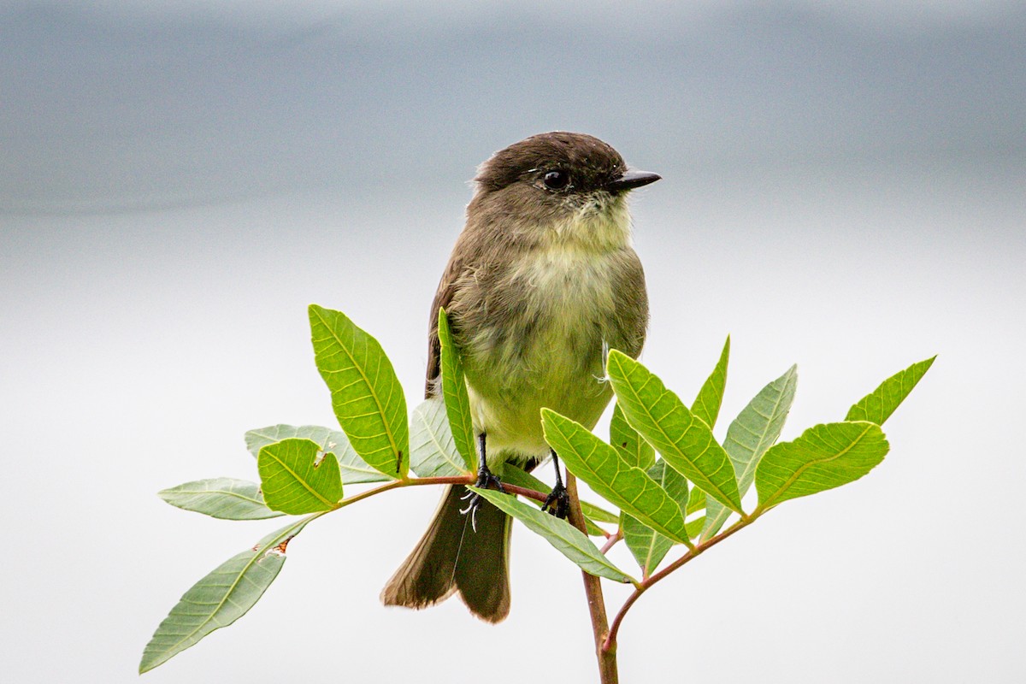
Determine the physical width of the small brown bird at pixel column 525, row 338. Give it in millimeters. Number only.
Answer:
70
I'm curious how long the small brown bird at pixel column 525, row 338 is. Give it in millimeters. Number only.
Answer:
159
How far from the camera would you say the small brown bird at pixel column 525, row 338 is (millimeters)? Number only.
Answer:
490
